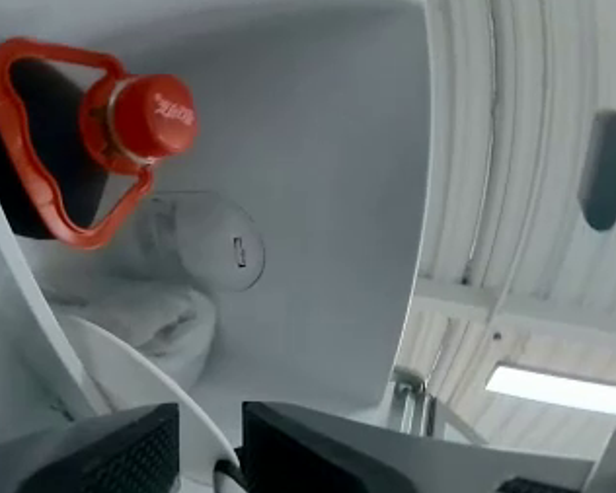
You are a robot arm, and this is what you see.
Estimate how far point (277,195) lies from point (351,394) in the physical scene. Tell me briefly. I get 265 millimeters.
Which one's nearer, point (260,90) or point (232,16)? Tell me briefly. Point (232,16) is closer.
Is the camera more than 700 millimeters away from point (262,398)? no
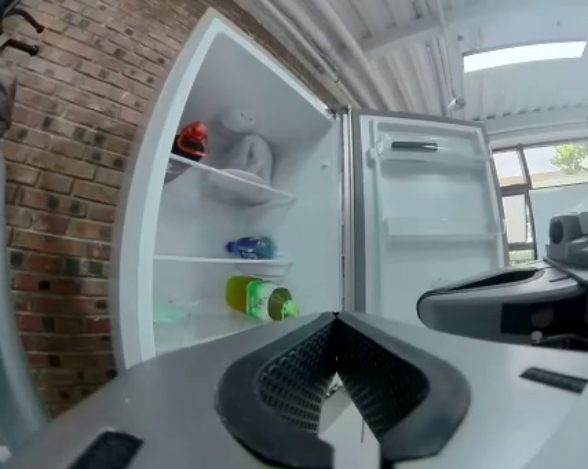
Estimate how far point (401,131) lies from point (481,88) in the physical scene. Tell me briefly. I get 2603 millimeters.
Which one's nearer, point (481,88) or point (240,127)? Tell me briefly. Point (240,127) is closer.
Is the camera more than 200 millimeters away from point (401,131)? yes
